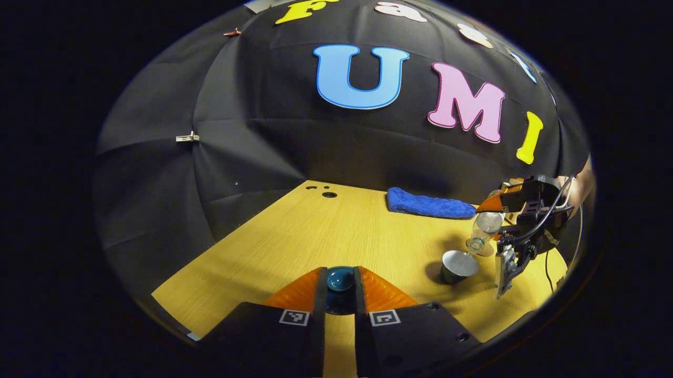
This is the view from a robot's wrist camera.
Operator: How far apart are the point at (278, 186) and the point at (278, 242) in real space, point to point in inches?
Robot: 17.6
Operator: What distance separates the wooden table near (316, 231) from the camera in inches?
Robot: 14.8
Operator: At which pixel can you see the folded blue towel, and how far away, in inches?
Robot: (428, 206), 21.4in
